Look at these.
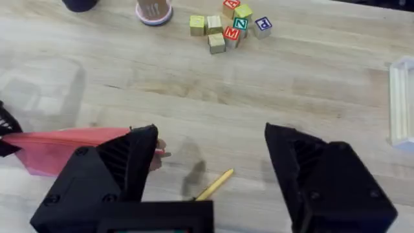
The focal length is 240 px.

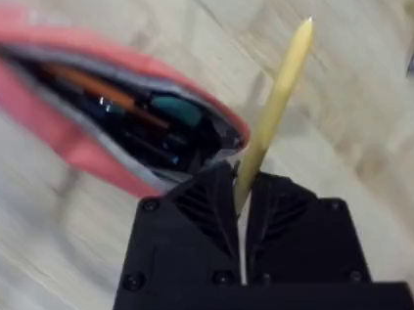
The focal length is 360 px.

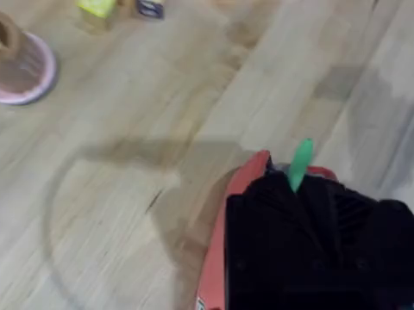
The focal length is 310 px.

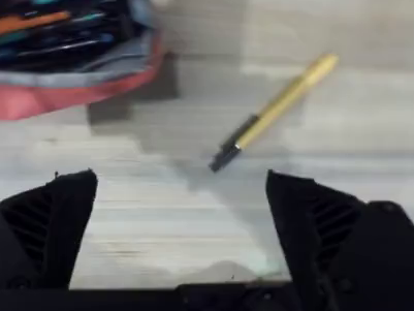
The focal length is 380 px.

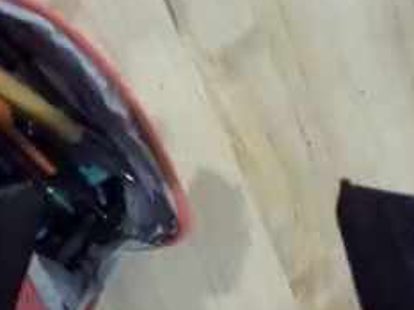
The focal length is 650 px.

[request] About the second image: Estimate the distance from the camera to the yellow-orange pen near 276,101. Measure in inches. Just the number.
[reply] 7.2
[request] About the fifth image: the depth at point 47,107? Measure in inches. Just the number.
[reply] 11.3
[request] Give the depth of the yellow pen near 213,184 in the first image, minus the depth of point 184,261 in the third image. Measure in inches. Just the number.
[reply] 3.0
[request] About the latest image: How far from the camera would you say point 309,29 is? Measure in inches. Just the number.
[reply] 15.5
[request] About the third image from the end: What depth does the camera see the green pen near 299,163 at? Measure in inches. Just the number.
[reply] 7.2
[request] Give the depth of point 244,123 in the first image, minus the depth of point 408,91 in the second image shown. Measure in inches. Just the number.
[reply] 4.0
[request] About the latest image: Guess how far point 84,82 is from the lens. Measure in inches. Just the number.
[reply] 9.9
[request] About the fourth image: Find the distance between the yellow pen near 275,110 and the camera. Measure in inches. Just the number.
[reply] 13.3
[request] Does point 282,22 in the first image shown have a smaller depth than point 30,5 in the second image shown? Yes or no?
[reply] no
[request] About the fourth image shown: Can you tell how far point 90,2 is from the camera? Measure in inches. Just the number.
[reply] 9.9
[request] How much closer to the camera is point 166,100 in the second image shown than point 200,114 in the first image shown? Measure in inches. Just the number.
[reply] 6.9
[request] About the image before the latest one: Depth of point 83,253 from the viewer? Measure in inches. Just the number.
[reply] 15.0
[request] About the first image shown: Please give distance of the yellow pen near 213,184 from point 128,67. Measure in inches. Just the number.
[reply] 11.6
